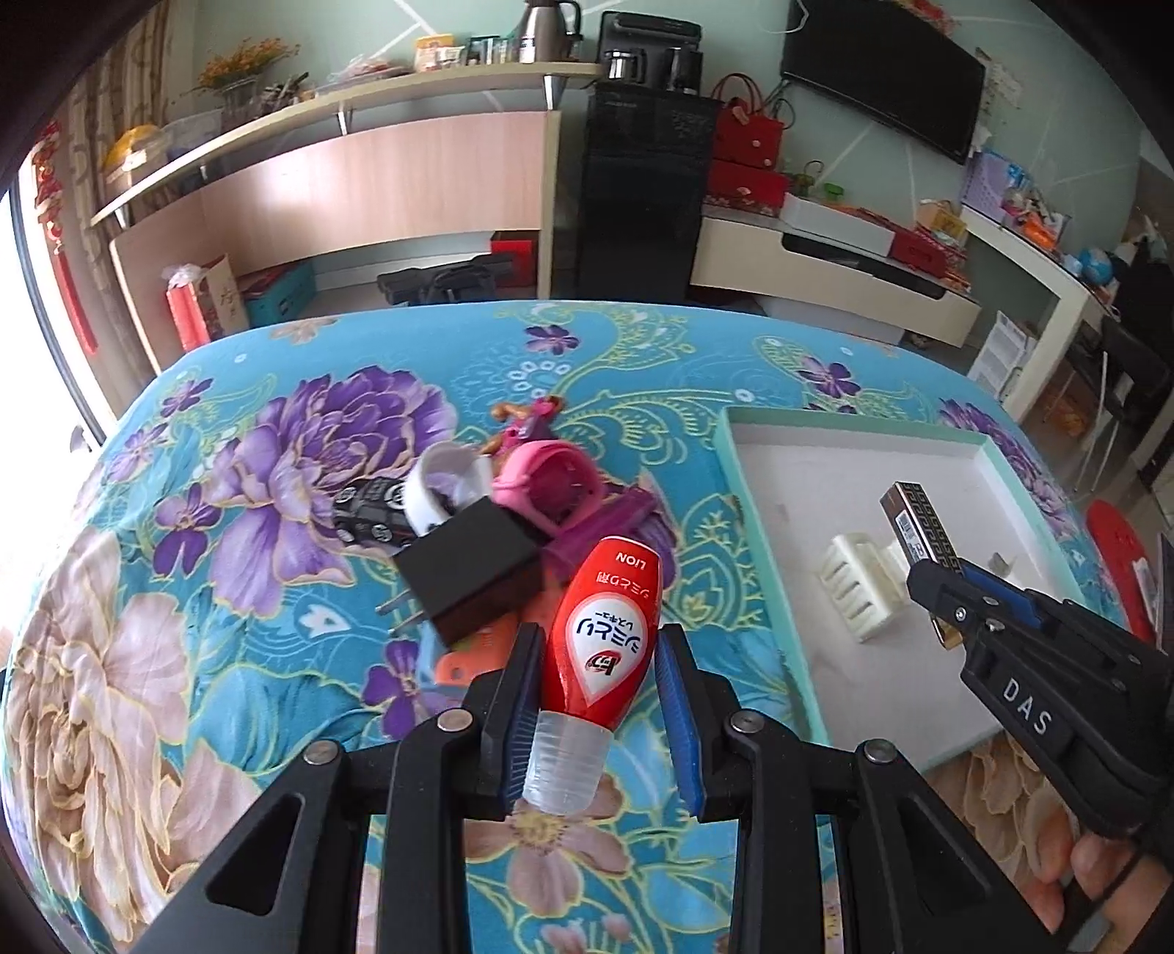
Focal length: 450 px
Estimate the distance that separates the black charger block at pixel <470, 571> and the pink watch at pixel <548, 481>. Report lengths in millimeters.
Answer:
73
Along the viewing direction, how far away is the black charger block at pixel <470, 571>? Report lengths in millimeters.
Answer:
167
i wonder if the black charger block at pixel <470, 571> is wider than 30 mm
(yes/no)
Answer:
Yes
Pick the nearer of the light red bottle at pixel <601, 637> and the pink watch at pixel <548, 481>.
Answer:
light red bottle
